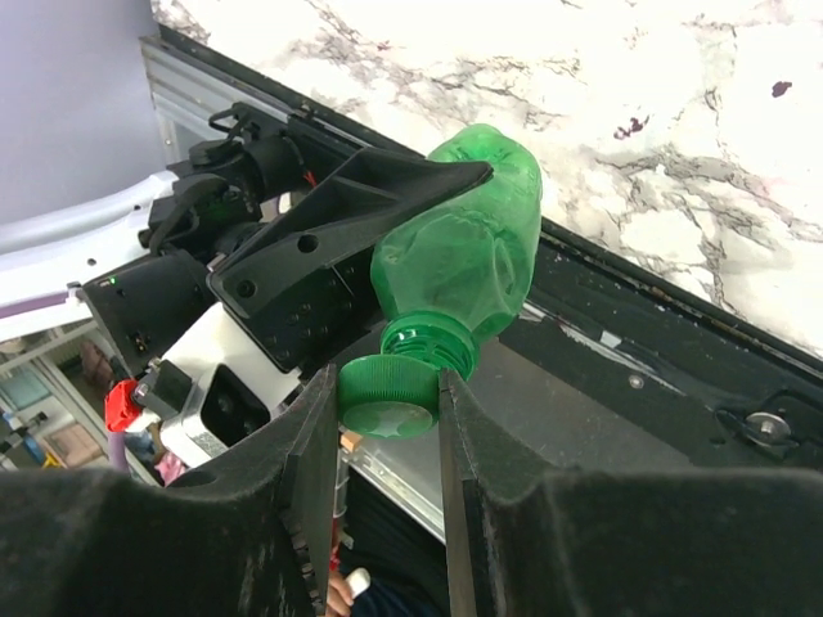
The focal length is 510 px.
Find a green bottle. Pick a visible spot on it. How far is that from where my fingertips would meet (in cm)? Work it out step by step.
Where the fingertips would meet: at (395, 378), depth ≈ 14.9 cm
Green bottle: at (453, 270), depth ≈ 18.3 cm
Forward = object depth − fingertip depth = 18.3 − 14.9 = 3.4 cm
Right of the fingertips ≈ 1.9 cm
Down from the fingertips ≈ -3.5 cm
Straight-line distance = √(forward² + right² + down²) = √(3.4² + 1.9² + (-3.5)²) = 5.2 cm
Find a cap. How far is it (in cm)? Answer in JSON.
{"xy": [387, 392], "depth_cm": 13.1}
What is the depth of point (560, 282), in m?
0.435
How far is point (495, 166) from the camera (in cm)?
21.8
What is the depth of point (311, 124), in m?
0.531
